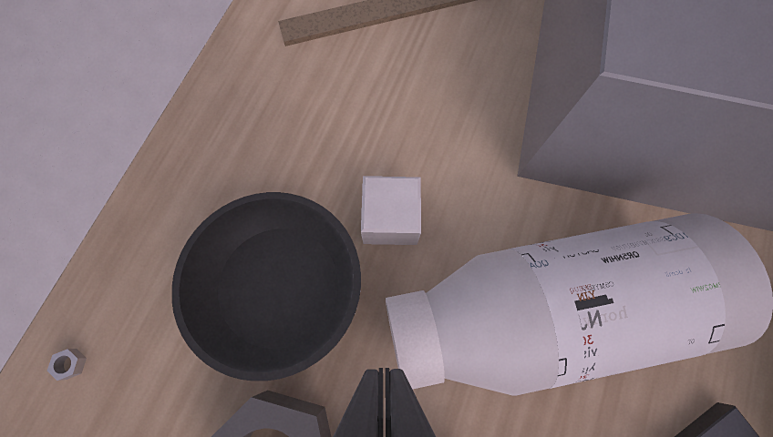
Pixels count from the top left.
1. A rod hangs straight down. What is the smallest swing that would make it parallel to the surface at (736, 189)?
0 degrees
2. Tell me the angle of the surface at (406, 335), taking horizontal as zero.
6 degrees
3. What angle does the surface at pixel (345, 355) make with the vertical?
90 degrees
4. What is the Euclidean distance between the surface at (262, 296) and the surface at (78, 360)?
6.9 centimeters
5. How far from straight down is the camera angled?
16 degrees
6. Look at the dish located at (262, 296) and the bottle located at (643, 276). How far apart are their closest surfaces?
0.9 centimeters
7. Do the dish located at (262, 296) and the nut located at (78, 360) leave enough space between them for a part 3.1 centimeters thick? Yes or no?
yes
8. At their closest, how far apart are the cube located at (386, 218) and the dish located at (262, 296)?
0.4 centimeters
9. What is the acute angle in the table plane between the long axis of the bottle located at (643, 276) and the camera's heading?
78 degrees
